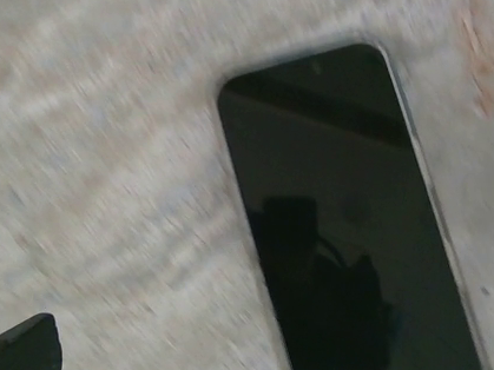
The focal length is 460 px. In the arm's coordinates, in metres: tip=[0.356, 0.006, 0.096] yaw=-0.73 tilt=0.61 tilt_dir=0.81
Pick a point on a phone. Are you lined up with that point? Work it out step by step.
Phone: at (347, 238)
Going straight down, the gripper lands at: (279, 295)
Error right in the picture ≈ 0.026 m
Error up in the picture ≈ 0.021 m
Picture right, in the arm's axes = (cos(yaw), sin(yaw)) = (cos(-0.73), sin(-0.73)) = (0.745, -0.667)
Picture up, in the arm's axes = (-sin(yaw), cos(yaw)) = (0.667, 0.745)
Move = error right × picture right + error up × picture up = 0.026 × (0.745, -0.667) + 0.021 × (0.667, 0.745) = (0.033, -0.002) m
Target = tip + move = (0.356, 0.006) + (0.033, -0.002) = (0.389, 0.004) m
Length of the move = √(0.033² + (-0.002)²) = 0.033 m
Lined up (within 0.02 m)? 0.033 ≥ 0.02, so no
